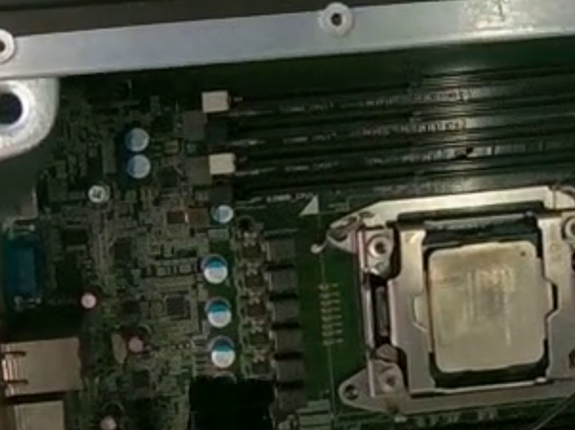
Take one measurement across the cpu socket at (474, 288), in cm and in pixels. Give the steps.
True size ≈ 7.4 cm
Opposite edges: (466, 195), (485, 404)
Size in the image = √((485 − 466)² + (404 − 195)²) = 210 px
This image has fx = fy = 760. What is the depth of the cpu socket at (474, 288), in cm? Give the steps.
Depth = focal length × true size / size in the image = 760 × 7.4 / 210 = 26.8 cm
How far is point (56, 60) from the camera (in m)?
0.11
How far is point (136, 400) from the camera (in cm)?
26.1
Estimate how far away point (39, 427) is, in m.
0.23
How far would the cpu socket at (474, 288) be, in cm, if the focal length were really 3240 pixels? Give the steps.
Depth = focal length × true size / size in the image = 3240 × 7.4 / 210 = 114.2 cm
